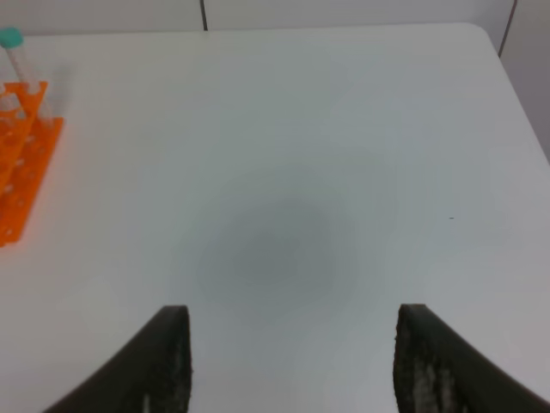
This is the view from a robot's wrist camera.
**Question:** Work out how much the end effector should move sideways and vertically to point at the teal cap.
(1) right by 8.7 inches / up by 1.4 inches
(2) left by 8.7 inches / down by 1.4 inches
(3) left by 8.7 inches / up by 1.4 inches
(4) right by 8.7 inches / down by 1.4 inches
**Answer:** 3

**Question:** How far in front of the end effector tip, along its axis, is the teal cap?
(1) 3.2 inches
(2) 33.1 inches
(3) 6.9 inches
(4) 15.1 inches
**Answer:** 4

